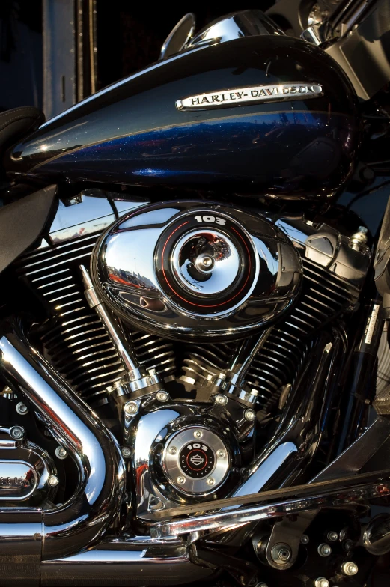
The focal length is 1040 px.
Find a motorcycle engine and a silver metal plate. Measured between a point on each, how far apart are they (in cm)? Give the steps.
Motorcycle engine: pixel (188, 328), depth ≈ 133.8 cm
Silver metal plate: pixel (251, 95), depth ≈ 136.5 cm
Gap across the image ≈ 31.7 cm
Depth gap = 136.5 - 133.8 = 2.7 cm
Distance = √(gap across the image² + depth gap²) = √(31.7² + 2.7²) = 31.8 cm
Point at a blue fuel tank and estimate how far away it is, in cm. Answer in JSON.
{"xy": [209, 125], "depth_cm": 136.2}
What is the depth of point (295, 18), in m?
1.669
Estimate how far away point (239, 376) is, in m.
1.398
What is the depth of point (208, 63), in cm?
139.2
